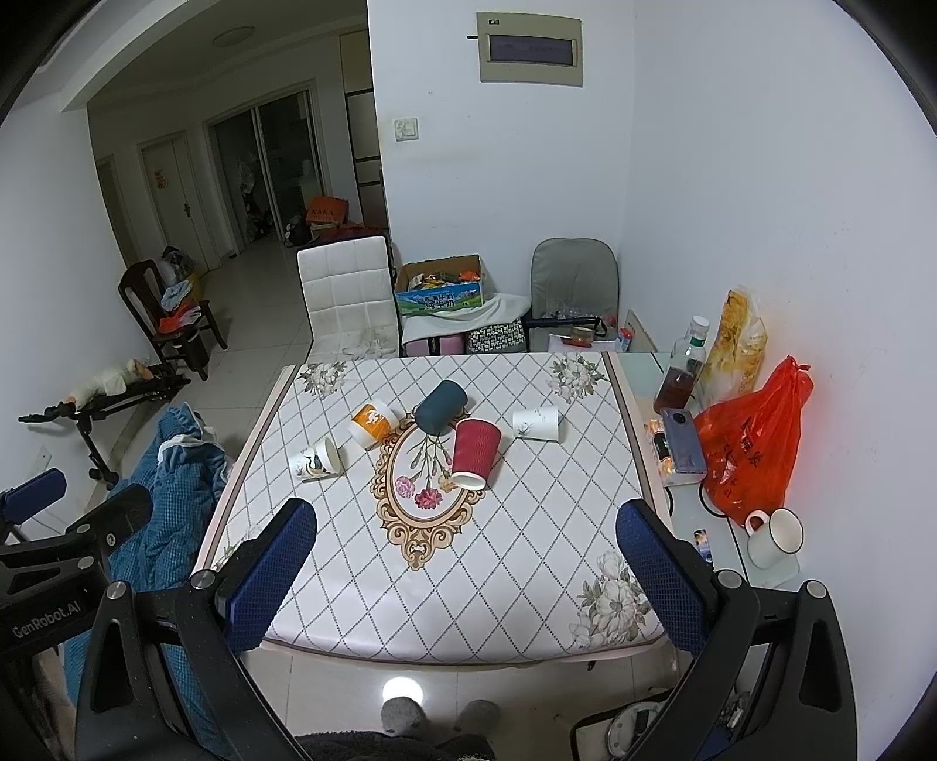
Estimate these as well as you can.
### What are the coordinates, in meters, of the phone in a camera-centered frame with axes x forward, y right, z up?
0.618, 0.427, -0.084

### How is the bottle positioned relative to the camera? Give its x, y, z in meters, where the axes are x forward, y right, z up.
0.688, 0.465, 0.048

